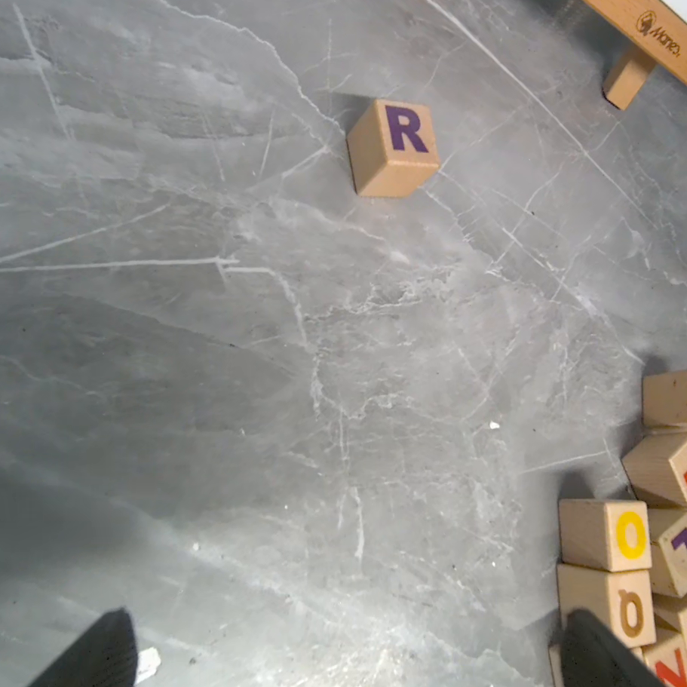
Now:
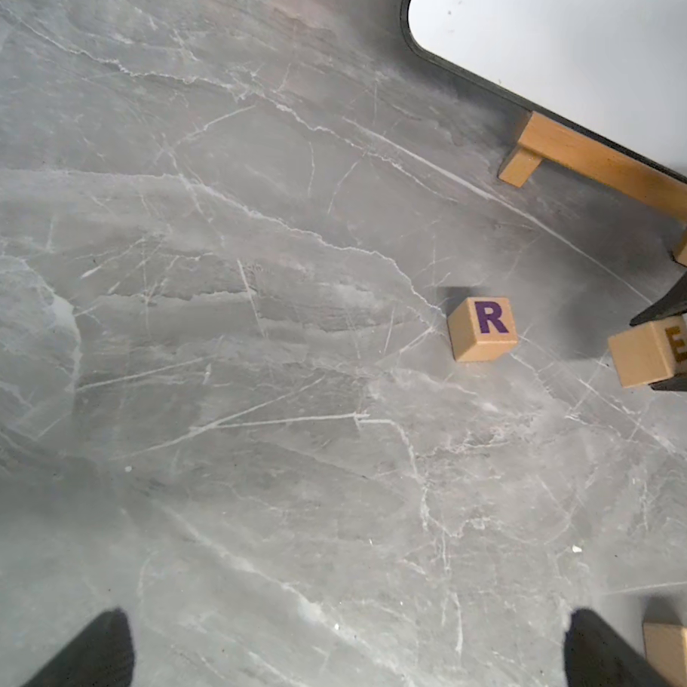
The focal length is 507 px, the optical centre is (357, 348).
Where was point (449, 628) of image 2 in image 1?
[348, 530]
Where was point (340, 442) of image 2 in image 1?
[196, 297]
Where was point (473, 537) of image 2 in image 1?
[378, 418]
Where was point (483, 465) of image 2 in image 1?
[390, 329]
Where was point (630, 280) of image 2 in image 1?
[560, 114]
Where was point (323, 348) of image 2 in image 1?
[167, 160]
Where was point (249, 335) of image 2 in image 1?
[39, 130]
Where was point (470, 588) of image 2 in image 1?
[374, 480]
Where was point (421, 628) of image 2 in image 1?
[312, 535]
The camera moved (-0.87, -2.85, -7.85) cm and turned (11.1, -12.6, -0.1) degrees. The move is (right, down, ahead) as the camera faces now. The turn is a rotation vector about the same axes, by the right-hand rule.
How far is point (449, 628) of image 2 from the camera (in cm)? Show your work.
Same point in image 1: (348, 530)
Lens distortion: small, but non-square pixels can throw off triangulation
Depth by eye ≈ 26.6 cm
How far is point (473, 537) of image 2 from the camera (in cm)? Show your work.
Same point in image 1: (378, 418)
Lens distortion: small, but non-square pixels can throw off triangulation
Depth by eye ≈ 28.6 cm
